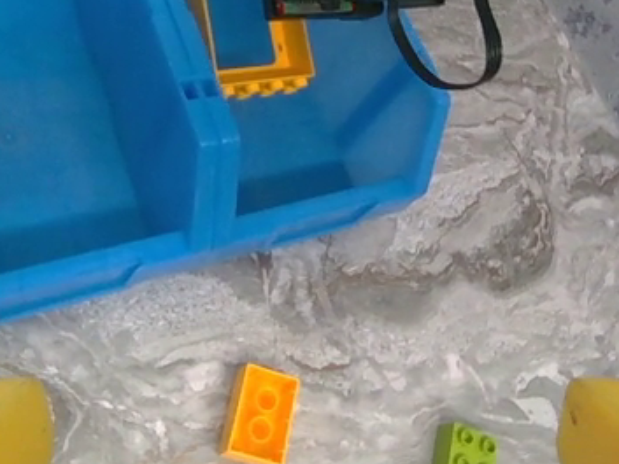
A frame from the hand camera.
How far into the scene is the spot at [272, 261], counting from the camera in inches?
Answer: 17.5
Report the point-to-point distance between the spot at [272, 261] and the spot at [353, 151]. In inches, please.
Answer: 4.0
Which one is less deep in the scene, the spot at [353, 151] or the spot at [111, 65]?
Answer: spot at [111, 65]
